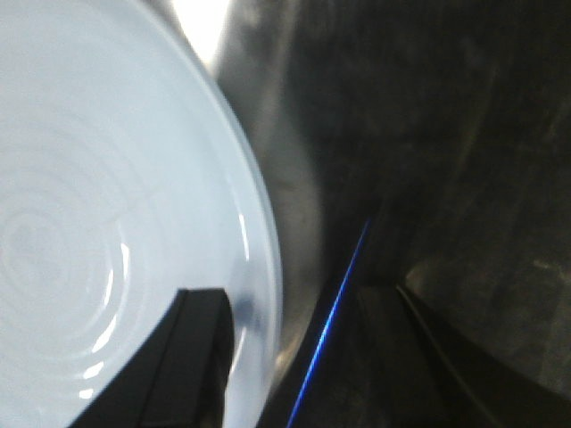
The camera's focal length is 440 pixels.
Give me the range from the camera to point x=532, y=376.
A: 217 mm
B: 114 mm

B

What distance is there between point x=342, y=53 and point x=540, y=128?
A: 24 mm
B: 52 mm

B

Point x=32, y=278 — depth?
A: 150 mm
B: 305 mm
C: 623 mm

A

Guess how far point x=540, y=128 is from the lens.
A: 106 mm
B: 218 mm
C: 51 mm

A

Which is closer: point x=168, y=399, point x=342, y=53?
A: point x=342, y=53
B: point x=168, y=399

B

